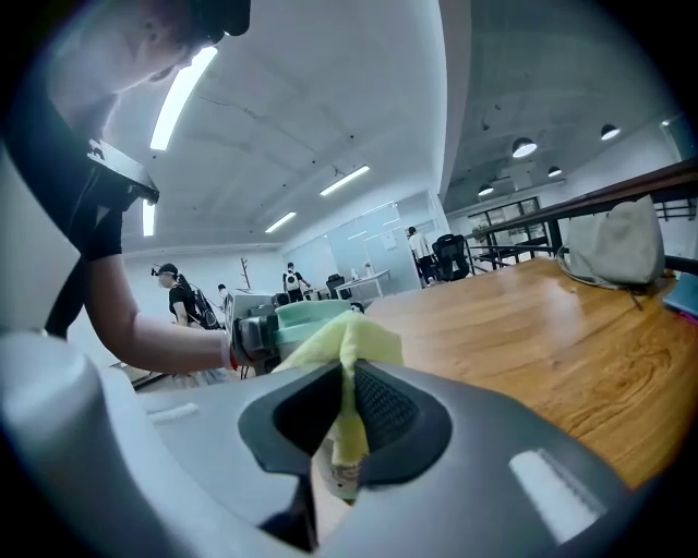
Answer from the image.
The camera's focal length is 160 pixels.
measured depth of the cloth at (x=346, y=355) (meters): 0.10
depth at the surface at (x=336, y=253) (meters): 4.78
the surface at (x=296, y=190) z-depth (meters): 4.19
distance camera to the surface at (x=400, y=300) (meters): 0.82
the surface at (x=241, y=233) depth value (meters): 4.90
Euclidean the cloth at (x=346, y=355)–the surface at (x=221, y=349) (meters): 0.23
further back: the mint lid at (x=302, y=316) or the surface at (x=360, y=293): surface at (x=360, y=293)
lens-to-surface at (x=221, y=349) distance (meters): 0.21
